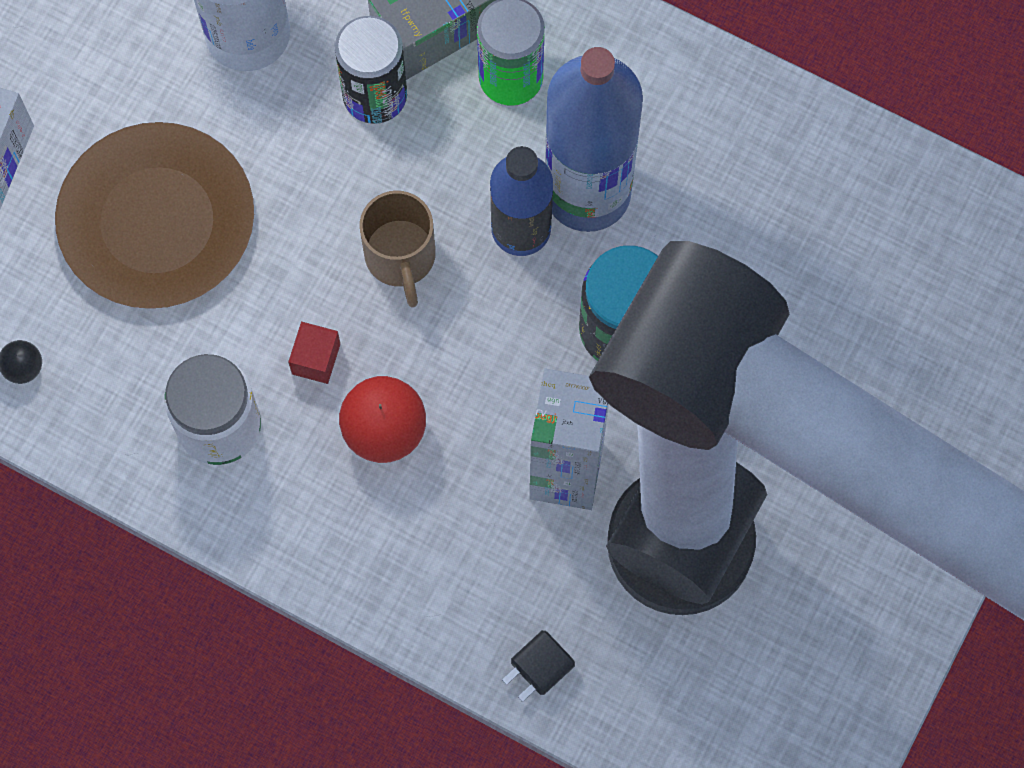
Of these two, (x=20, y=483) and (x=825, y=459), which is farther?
(x=20, y=483)

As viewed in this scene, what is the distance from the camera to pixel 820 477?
71.74 inches

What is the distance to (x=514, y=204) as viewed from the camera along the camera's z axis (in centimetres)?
234.4

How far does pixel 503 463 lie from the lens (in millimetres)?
2406

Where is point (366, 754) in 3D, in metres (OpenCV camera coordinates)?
(-0.186, 0.475, 3.165)

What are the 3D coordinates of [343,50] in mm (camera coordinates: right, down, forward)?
(-164, -324, 2401)

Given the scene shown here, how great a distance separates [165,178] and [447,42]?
316 millimetres

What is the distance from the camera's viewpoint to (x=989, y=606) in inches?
126.82

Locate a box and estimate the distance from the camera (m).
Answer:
(567,440), 2.192 m

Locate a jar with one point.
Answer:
[212, 409]

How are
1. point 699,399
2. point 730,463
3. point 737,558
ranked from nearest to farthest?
point 699,399 → point 730,463 → point 737,558

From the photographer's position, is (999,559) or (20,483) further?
(20,483)

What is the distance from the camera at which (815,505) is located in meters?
2.393

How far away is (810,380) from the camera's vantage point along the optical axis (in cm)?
181.2

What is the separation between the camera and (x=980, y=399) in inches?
95.46

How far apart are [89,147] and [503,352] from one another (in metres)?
0.473

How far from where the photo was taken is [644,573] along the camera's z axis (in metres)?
2.301

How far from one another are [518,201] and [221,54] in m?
0.377

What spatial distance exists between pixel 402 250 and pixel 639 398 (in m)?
0.698
